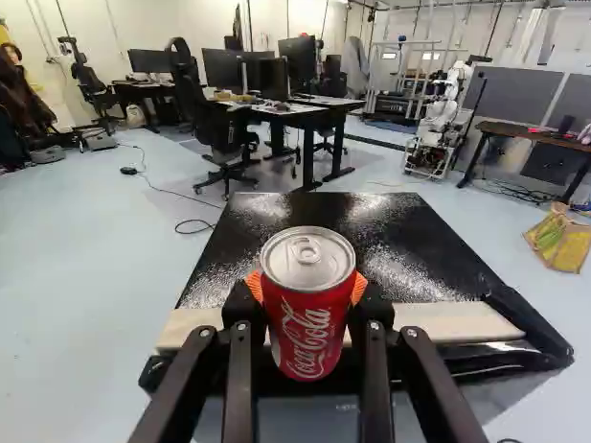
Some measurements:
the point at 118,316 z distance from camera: 1.16m
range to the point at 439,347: 0.25m
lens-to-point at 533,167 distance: 2.45m
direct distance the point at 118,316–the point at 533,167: 3.98m
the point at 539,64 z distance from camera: 2.73m
